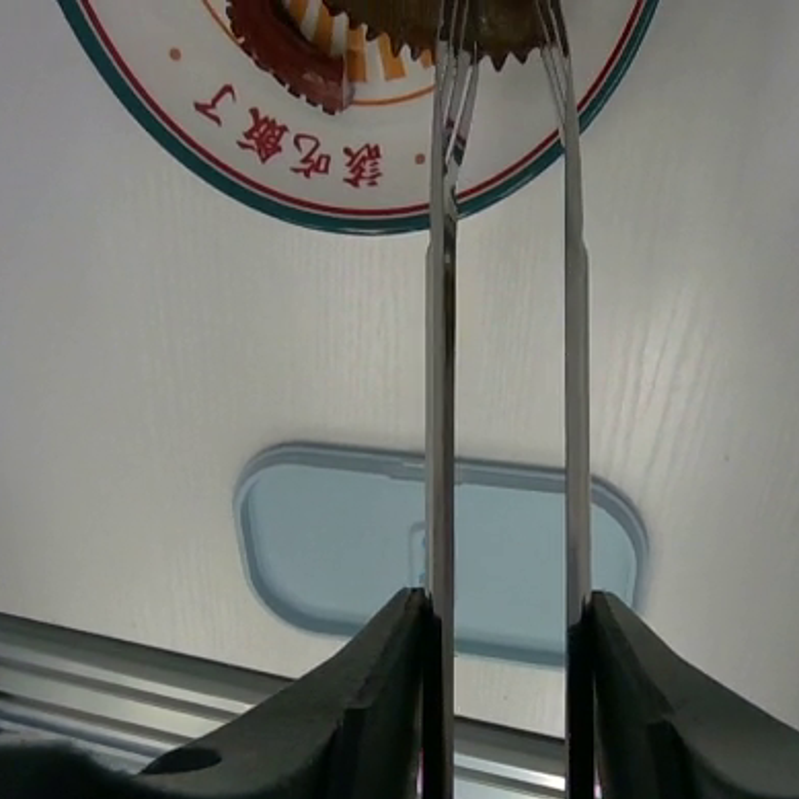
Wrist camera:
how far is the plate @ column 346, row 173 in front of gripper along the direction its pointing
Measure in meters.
approximately 0.182 m
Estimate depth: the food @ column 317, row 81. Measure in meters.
approximately 0.252 m
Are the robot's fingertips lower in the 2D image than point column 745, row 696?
no
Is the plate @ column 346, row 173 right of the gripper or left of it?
left
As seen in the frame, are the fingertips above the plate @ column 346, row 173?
no
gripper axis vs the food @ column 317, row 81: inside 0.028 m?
no
